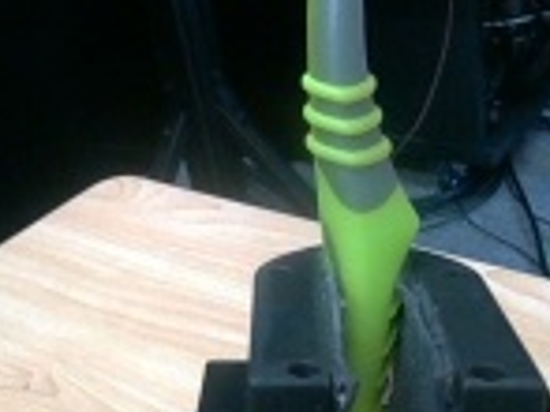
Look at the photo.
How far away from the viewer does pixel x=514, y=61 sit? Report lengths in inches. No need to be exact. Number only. 70
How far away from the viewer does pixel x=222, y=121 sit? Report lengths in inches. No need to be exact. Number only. 63
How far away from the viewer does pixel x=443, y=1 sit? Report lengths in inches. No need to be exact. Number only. 58
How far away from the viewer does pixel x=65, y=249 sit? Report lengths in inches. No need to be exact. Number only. 22
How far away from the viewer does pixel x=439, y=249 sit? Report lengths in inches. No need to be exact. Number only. 62
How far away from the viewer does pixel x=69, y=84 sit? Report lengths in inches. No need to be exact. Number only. 55
